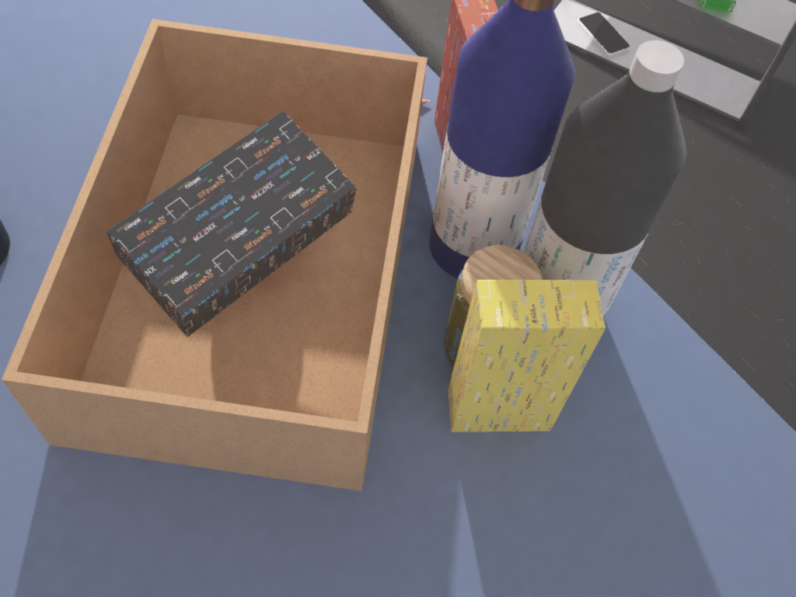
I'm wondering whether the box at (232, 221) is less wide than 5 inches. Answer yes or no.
yes
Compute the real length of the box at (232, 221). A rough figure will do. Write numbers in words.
seven inches
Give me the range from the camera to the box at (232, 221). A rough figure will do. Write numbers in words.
twenty-seven inches
